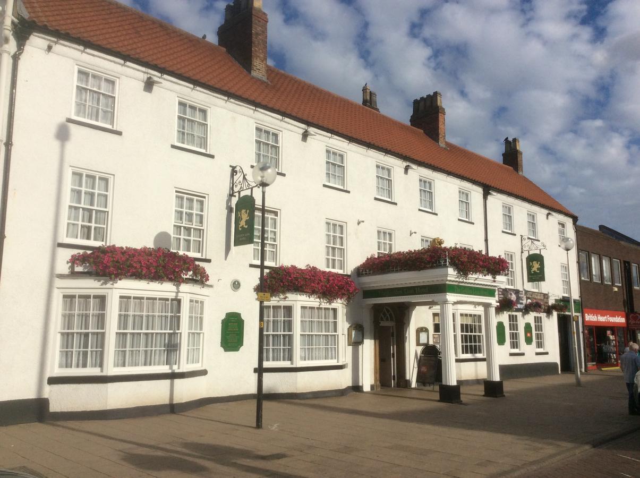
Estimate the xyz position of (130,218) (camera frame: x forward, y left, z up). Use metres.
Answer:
(13.12, 4.55, 0.50)

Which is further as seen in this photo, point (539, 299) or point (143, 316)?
point (539, 299)

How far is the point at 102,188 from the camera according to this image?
1295 cm

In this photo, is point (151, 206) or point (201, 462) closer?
point (201, 462)

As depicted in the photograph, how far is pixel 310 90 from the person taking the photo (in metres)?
21.8

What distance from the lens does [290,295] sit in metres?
16.0

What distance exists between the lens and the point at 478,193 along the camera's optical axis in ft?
79.6

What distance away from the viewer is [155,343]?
1278 cm

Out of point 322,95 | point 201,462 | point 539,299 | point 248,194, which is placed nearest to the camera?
point 201,462

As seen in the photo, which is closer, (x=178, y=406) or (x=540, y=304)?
(x=178, y=406)

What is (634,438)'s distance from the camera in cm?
1092

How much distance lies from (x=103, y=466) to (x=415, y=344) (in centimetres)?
1375

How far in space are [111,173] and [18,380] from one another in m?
4.95

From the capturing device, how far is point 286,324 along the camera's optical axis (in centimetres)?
1602

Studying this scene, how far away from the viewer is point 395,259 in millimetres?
17109

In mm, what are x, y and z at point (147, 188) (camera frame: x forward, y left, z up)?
(13570, 4272, 1259)

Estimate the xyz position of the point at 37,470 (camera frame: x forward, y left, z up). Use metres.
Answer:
(7.49, 3.86, -3.17)

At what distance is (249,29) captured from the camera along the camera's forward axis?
18812mm

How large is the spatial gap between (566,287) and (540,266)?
5.44 m

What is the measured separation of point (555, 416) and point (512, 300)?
35.1 ft

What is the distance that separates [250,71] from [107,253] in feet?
30.2

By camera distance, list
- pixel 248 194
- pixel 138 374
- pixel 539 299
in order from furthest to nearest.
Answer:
pixel 539 299 → pixel 248 194 → pixel 138 374

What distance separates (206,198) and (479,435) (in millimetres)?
8920
